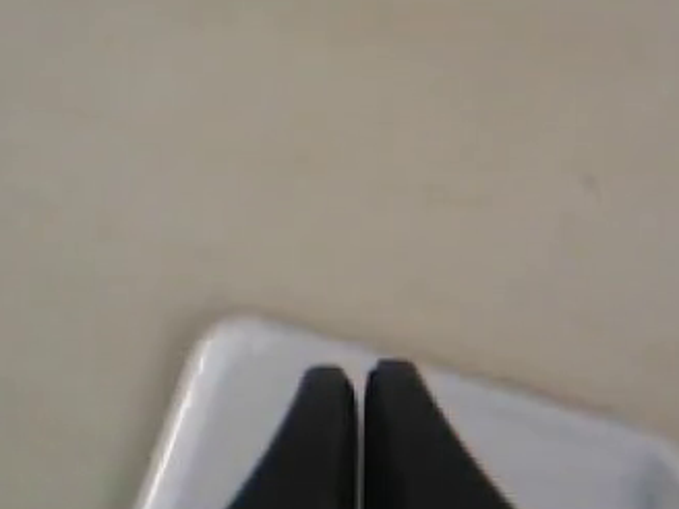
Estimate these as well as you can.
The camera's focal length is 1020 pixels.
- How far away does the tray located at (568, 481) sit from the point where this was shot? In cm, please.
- 41.9 cm
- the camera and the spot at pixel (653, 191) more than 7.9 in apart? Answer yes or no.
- yes
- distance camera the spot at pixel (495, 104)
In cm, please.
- 49.2 cm
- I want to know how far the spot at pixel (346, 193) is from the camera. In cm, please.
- 52.2 cm
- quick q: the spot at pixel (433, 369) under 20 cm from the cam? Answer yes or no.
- no
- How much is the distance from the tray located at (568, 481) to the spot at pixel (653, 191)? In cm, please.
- 12.6 cm
